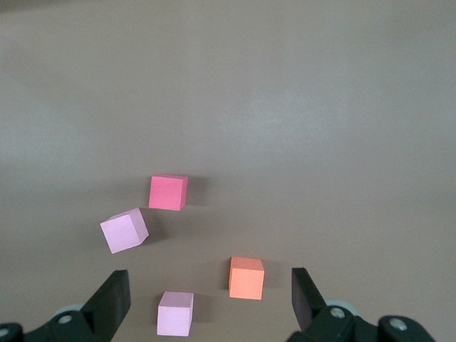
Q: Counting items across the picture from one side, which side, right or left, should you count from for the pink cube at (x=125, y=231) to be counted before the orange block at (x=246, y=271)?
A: left
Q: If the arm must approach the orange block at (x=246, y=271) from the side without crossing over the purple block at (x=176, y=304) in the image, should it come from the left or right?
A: right
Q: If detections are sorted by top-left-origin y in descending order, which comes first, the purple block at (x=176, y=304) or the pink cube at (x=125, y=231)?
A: the purple block
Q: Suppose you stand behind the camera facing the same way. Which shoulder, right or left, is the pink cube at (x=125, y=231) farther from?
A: right
